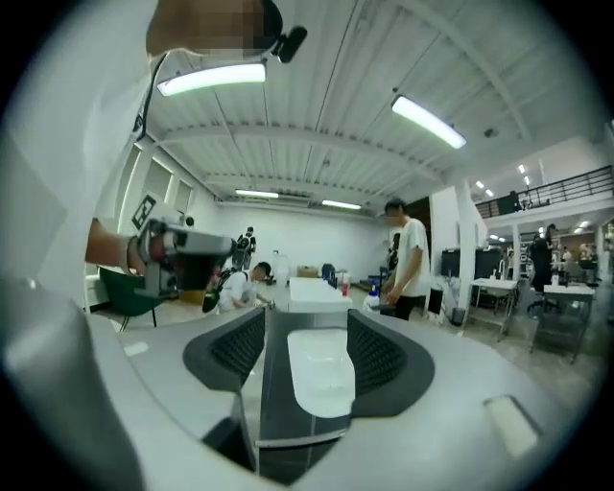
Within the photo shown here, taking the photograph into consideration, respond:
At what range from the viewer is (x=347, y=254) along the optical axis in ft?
15.589

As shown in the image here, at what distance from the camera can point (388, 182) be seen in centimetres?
279.9

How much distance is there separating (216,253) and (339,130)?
2309 mm

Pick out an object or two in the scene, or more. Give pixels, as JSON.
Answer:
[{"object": "sink", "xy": [321, 369]}]

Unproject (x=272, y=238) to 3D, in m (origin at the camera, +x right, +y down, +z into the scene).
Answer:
(-1.145, -0.111, 4.669)

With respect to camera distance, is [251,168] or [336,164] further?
[251,168]

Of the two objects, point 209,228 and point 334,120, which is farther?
point 209,228

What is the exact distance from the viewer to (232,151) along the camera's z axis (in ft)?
7.676

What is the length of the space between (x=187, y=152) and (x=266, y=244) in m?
3.315

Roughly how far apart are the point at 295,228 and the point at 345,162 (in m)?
2.744

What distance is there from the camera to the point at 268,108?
4.751 ft

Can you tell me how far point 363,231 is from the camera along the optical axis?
4780mm

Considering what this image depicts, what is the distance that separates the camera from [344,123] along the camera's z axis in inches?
62.72

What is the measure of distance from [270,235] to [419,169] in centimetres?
431.3

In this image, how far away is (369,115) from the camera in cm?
139.1

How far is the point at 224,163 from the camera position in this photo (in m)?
2.702

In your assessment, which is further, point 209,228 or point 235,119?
point 209,228

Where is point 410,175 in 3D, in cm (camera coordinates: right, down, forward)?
(193.1, -126.1, 226.2)
